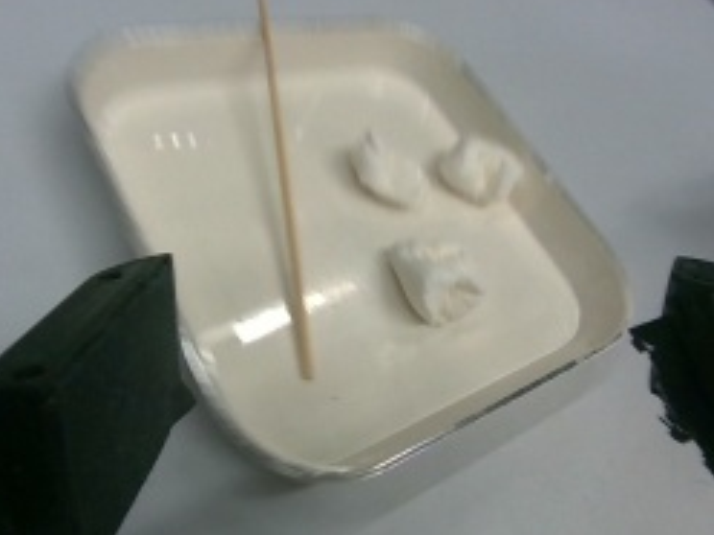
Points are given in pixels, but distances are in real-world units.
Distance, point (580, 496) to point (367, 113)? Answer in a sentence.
Point (580, 496) and point (367, 113) sit about 0.152 metres from each other.
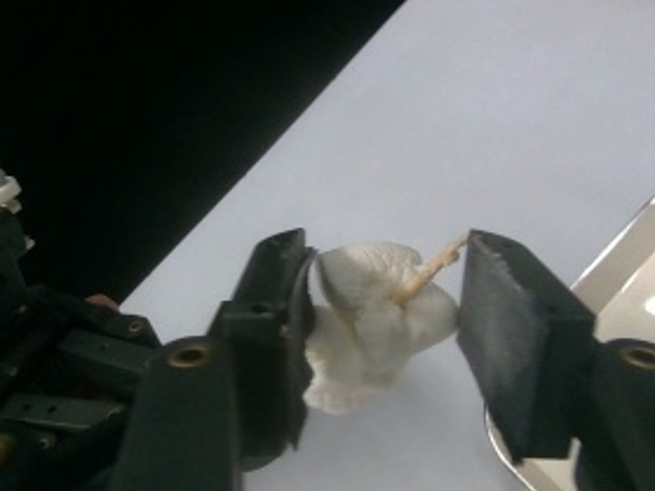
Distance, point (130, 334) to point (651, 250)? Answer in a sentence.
Point (130, 334) and point (651, 250) sit about 0.216 metres from each other.
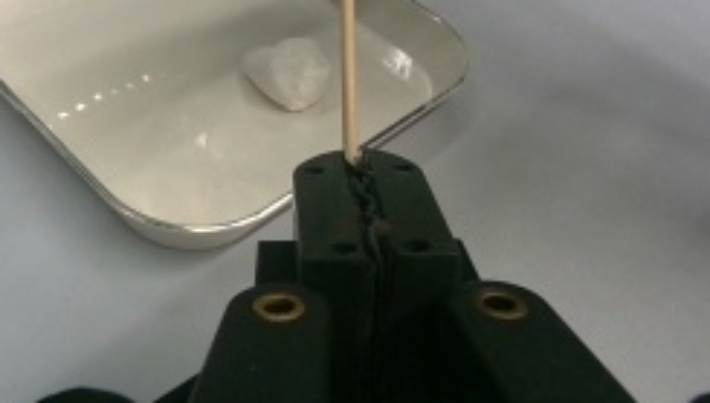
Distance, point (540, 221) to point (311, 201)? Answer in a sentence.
Point (540, 221) and point (311, 201) sit about 0.142 metres from each other.
